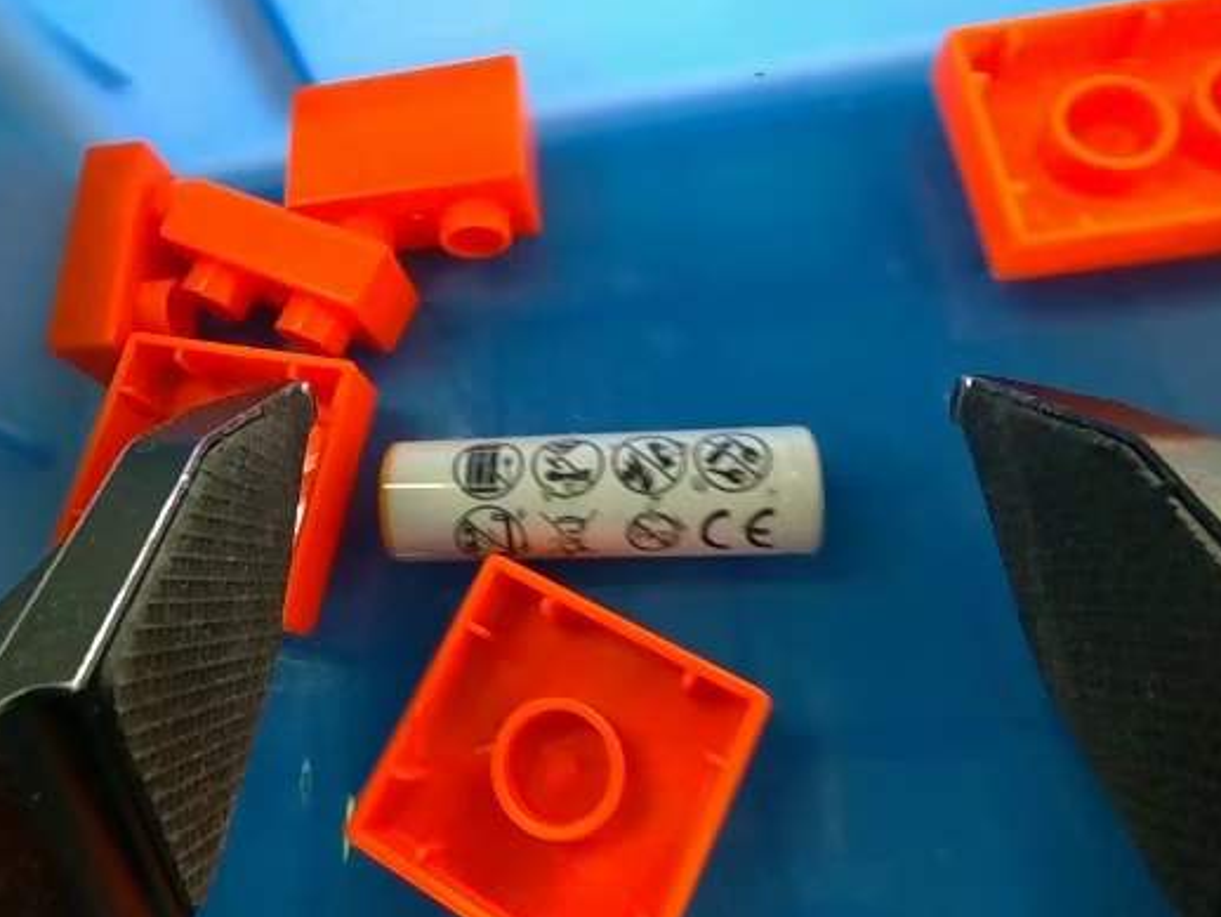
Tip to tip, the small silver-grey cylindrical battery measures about 5 centimetres.
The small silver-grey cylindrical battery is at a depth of 11 centimetres.
